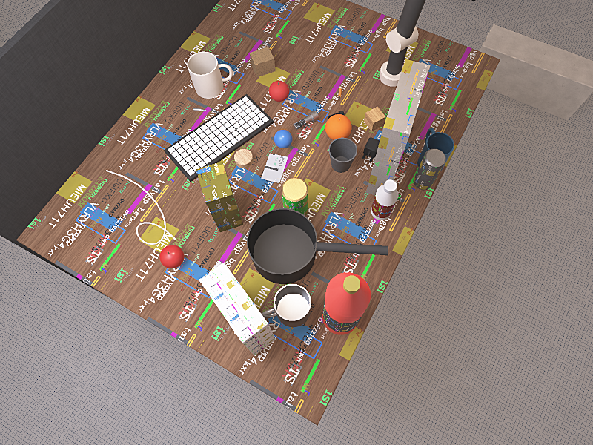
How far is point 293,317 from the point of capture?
1.095 meters

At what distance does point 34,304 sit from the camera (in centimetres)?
209.5

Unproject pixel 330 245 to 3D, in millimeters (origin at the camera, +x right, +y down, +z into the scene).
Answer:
(82, 55, 1062)

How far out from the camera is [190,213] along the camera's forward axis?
1.214 meters

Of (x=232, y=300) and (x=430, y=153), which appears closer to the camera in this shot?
(x=232, y=300)

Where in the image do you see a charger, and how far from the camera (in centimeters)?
(370, 148), 123.3 centimeters

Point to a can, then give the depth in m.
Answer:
(429,168), 1.119 m

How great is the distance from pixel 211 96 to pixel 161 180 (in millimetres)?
307

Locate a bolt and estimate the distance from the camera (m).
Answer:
(307, 120), 1.294 m

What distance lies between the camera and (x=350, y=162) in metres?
1.190

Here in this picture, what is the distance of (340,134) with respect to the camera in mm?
1241

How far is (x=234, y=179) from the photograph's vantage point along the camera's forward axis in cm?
125.1

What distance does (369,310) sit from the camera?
1.101 meters

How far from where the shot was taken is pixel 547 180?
2285mm

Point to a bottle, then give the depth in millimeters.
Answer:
[385,200], 1093 millimeters

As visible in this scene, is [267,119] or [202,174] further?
[267,119]

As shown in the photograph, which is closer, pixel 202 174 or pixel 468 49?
pixel 202 174

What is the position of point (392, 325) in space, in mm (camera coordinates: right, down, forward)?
(433, 467, 2020)

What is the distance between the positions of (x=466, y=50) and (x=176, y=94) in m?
0.915

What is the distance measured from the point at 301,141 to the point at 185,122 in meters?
0.351

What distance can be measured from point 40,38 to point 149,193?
439 millimetres
